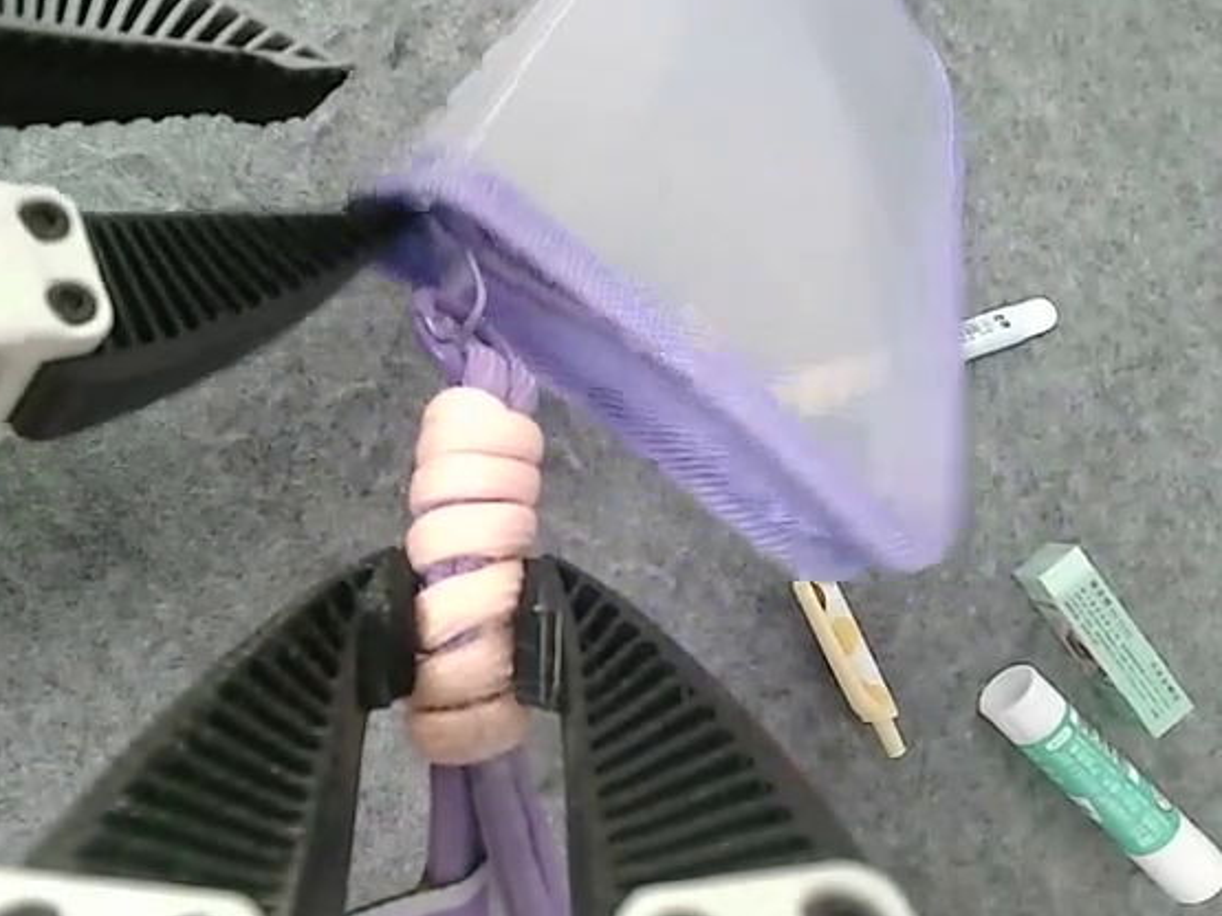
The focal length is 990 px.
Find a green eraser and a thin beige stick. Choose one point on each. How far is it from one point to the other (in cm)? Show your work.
Green eraser: at (1102, 635), depth ≈ 29.2 cm
Thin beige stick: at (850, 666), depth ≈ 28.6 cm
Difference in the image plane ≈ 7.6 cm
Depth difference = 29.2 - 28.6 = 0.6 cm
Total distance = √(difference in the image plane² + depth difference²) = √(7.6² + 0.6²) = 7.6 cm
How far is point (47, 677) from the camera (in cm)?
26.7
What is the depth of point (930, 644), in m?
0.299
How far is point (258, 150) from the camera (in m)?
0.289
